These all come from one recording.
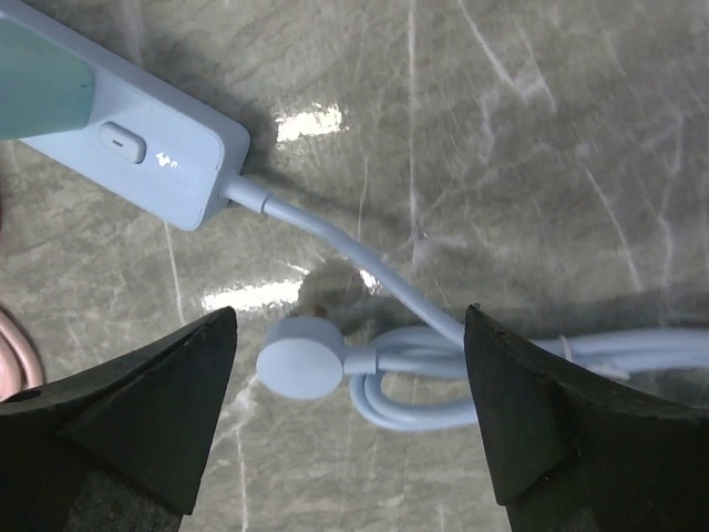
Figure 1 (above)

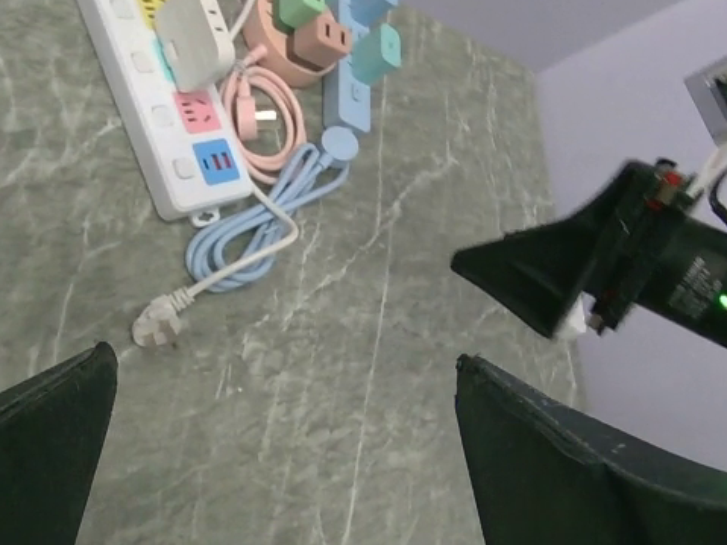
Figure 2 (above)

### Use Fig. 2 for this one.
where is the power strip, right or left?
left

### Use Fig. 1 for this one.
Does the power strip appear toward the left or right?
left

